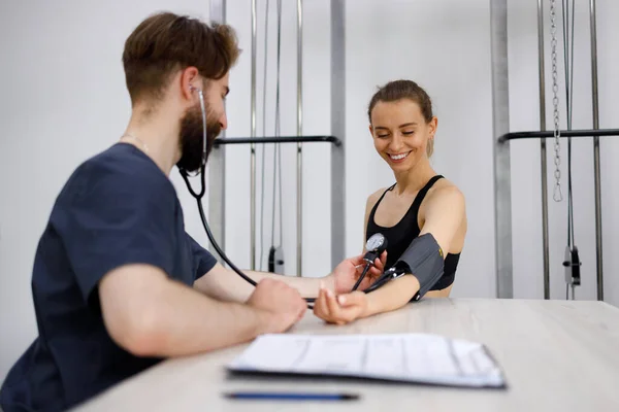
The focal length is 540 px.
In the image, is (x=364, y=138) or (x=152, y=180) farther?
(x=364, y=138)

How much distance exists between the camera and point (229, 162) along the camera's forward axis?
269cm

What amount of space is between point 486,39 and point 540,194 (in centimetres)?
75

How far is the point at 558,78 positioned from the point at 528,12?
13.1 inches

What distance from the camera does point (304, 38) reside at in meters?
2.61

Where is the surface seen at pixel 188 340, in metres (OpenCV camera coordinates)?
(-0.16, 0.18, 0.71)

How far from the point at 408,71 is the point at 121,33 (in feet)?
4.93

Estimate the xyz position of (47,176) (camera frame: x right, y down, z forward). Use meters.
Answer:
(-1.41, -0.16, 2.90)

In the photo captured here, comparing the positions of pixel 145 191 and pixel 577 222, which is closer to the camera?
pixel 145 191

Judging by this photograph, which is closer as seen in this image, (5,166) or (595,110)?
(595,110)

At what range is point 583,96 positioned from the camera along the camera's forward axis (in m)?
2.37

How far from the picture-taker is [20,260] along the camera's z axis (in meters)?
2.90

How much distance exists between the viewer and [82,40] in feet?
9.35

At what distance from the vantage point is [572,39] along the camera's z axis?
2.35 metres

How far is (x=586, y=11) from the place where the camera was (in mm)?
2391

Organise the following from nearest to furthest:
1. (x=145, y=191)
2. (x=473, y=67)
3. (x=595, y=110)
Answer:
(x=145, y=191)
(x=595, y=110)
(x=473, y=67)

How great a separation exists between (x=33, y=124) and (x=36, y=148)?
136 mm

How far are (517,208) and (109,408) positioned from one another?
223 cm

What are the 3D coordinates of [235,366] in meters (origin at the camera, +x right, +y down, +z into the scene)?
(-0.08, 0.18, 0.60)

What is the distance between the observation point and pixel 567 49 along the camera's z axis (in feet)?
7.76

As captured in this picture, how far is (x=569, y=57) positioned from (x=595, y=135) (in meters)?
0.54

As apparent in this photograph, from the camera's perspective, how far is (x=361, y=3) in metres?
2.58

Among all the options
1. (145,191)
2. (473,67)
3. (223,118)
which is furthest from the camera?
(473,67)
